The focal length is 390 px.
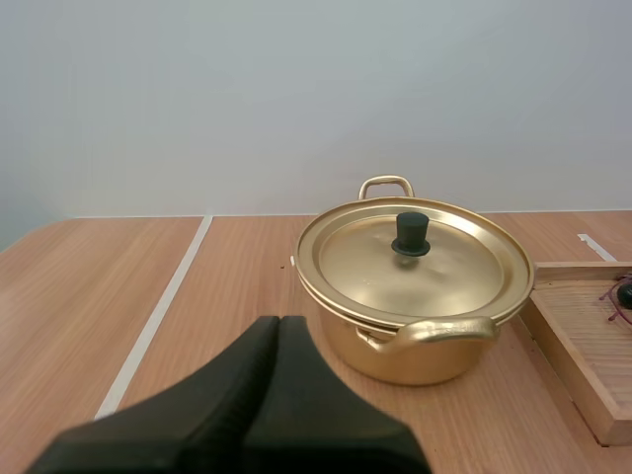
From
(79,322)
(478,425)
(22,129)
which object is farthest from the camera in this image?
(22,129)

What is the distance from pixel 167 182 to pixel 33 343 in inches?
9.21

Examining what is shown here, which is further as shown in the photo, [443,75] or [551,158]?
[551,158]

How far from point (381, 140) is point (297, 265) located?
24.3 cm

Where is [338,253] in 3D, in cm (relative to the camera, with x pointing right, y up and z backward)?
(1.1, -1.3, -28.5)

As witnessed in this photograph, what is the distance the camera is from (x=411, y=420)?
24.6 cm

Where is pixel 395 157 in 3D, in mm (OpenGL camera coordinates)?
(87, 94, -461)

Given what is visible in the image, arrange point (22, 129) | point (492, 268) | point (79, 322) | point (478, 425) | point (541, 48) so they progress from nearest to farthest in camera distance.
point (478, 425), point (492, 268), point (79, 322), point (541, 48), point (22, 129)

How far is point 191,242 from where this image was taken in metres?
0.44

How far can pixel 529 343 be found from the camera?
302 mm

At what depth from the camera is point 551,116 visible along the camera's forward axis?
0.43 meters

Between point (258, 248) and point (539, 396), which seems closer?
point (539, 396)

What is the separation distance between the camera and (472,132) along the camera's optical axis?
17.51 inches

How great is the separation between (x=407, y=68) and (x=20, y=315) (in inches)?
17.42

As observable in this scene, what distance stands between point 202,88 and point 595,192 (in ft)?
1.62

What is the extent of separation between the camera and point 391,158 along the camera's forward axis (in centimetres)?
46.2

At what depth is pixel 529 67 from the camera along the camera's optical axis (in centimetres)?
40.8

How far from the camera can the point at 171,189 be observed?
19.01 inches

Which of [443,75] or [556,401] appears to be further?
[443,75]

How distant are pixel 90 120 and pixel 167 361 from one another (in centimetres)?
31.2

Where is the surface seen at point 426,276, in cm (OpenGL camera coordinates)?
(6.9, -2.7, -25.7)

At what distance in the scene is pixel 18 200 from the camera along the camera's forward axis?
0.49 m

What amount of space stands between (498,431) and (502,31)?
1.224 ft
